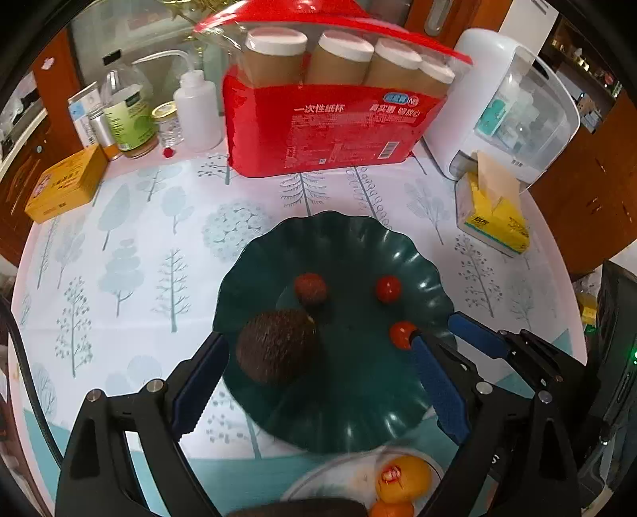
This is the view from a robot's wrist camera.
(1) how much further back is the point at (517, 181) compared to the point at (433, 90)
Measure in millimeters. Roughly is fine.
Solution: Roughly 84 millimetres.
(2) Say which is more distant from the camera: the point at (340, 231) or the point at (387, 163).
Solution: The point at (387, 163).
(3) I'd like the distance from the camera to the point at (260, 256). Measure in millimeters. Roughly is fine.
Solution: Roughly 235 millimetres.
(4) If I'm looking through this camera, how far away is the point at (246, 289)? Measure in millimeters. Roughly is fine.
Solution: Roughly 224 millimetres.
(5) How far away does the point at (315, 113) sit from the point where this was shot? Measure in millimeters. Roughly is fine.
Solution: Roughly 215 millimetres.
